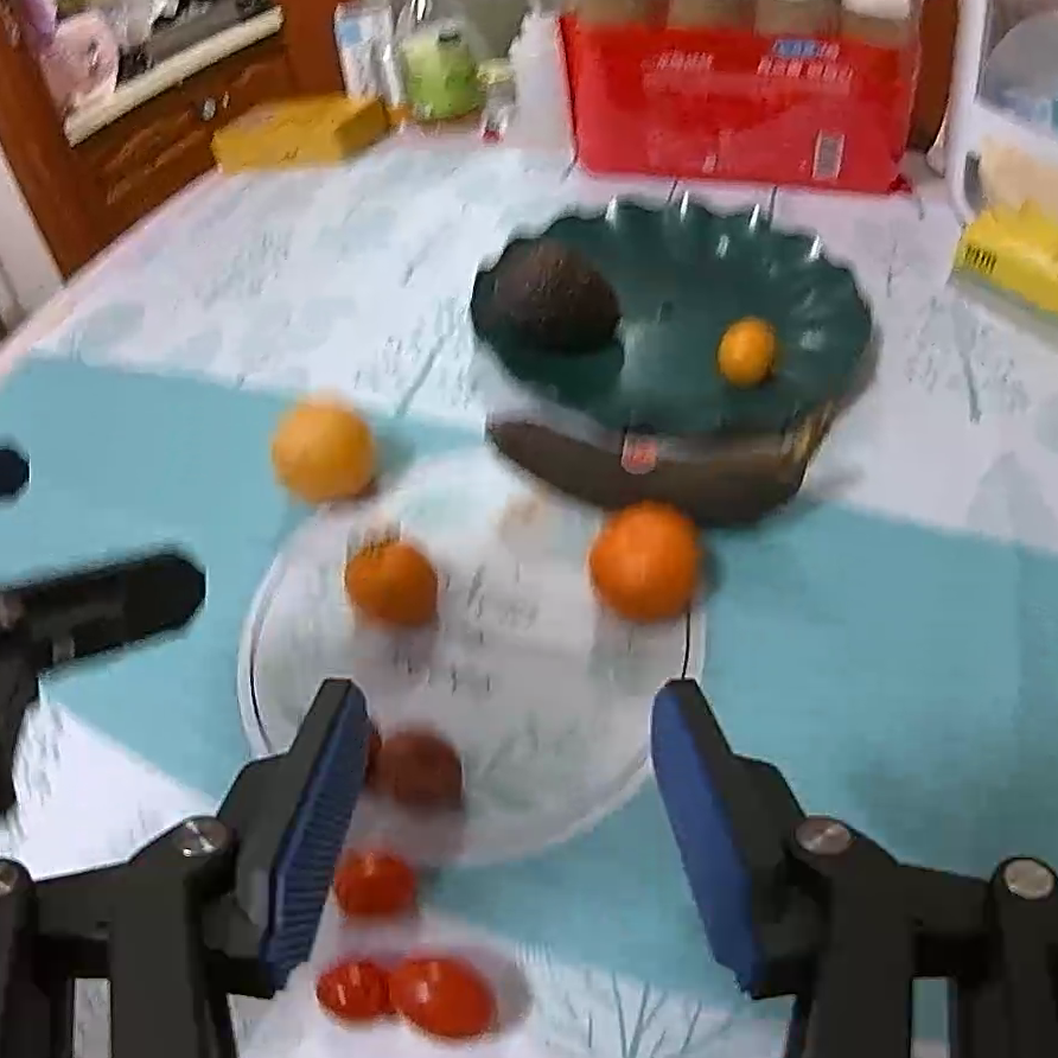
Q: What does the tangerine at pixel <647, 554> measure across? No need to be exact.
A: 0.04 metres.
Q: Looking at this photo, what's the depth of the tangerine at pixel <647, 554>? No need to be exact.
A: 0.28 metres.
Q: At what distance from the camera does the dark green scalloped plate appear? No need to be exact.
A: 0.45 metres.
